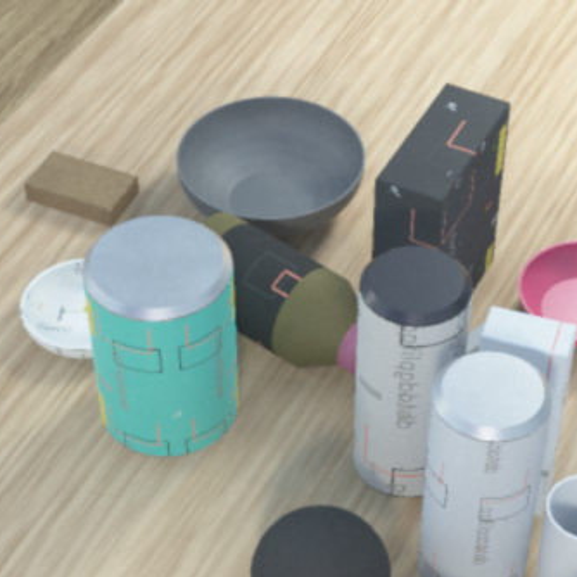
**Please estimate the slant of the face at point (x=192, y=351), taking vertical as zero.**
0 degrees.

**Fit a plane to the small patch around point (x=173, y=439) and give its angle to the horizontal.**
90 degrees.

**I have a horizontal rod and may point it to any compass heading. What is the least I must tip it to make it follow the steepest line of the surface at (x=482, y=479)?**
90 degrees.

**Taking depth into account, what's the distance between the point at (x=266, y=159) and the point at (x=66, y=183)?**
123 millimeters.

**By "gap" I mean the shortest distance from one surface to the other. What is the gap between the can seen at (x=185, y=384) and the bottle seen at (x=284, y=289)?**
17 millimeters.

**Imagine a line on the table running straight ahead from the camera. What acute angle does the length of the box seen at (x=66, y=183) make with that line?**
65 degrees.

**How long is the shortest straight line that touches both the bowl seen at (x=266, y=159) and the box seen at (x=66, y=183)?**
29 millimeters.

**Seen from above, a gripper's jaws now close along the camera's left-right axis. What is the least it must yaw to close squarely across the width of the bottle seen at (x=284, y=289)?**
50 degrees.

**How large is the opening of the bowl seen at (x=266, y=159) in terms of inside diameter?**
109 millimeters.

